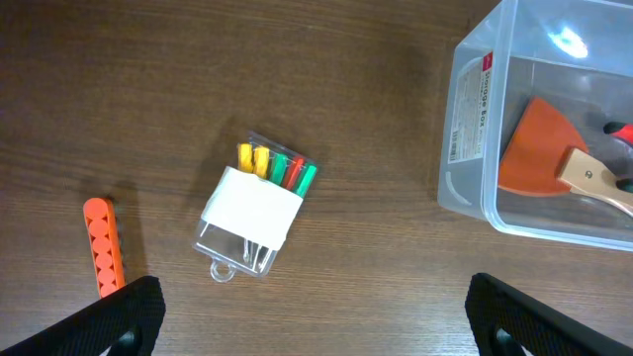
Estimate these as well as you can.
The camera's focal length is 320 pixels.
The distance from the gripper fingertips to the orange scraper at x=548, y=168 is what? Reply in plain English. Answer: Measured at the fingertips, my distance to the orange scraper at x=548, y=168 is 31.5cm.
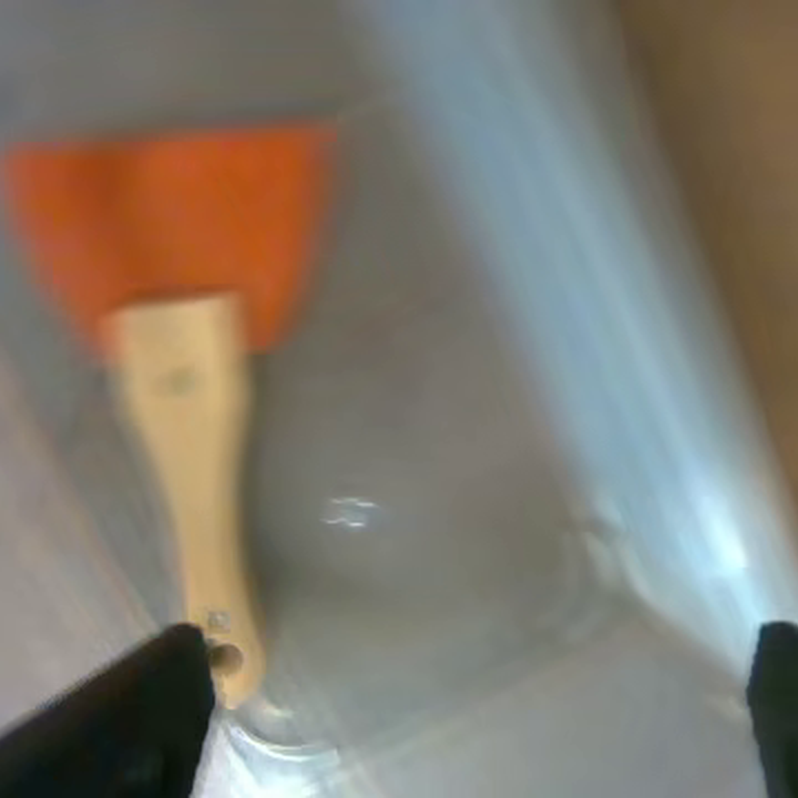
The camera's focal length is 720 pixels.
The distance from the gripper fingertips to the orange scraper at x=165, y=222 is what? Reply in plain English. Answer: Measured at the fingertips, my distance to the orange scraper at x=165, y=222 is 19.5cm.
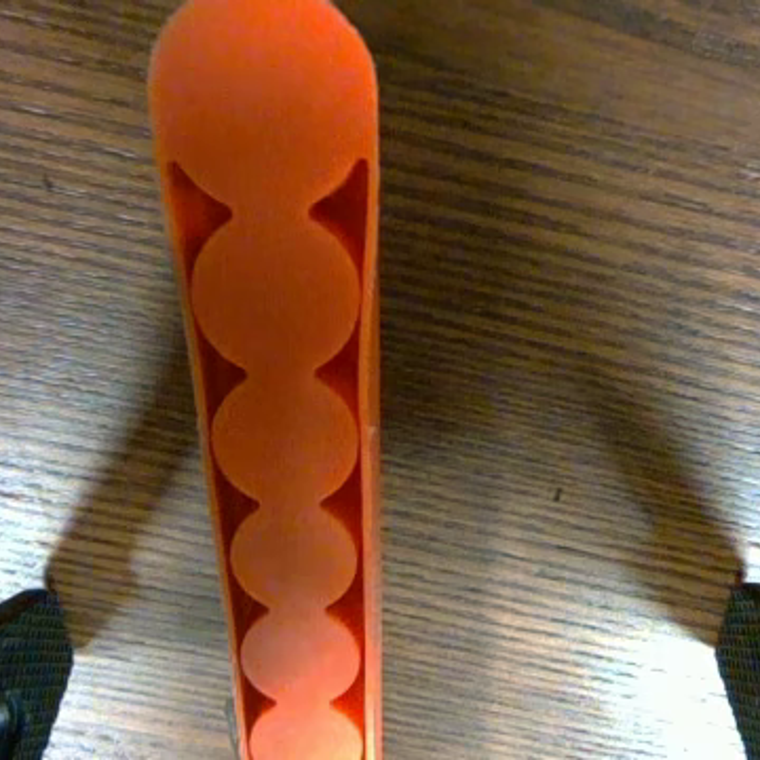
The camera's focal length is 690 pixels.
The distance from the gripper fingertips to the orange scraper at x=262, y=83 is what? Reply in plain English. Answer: Measured at the fingertips, my distance to the orange scraper at x=262, y=83 is 7.2cm.
